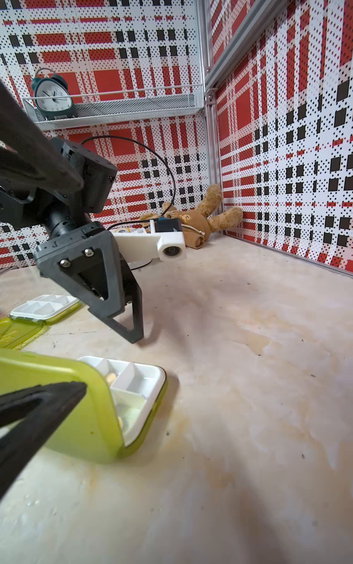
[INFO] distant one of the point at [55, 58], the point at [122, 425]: the point at [55, 58]
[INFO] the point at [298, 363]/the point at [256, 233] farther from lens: the point at [256, 233]
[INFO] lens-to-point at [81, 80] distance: 58 centimeters
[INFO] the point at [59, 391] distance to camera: 9 centimeters
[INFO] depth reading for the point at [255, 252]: 49 centimeters
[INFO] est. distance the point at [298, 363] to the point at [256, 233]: 52 centimeters
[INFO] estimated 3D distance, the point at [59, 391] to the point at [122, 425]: 8 centimeters
